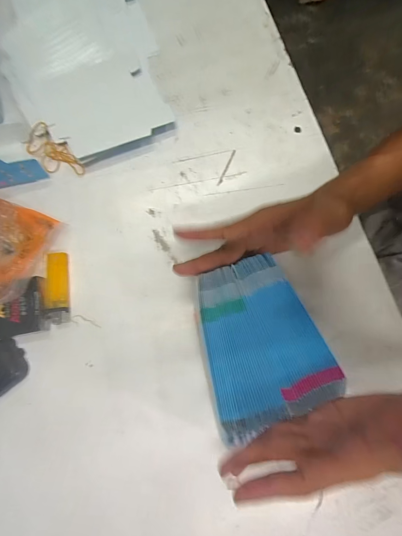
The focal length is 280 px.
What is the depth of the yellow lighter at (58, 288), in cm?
32.3
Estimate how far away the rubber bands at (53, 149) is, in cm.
35.9
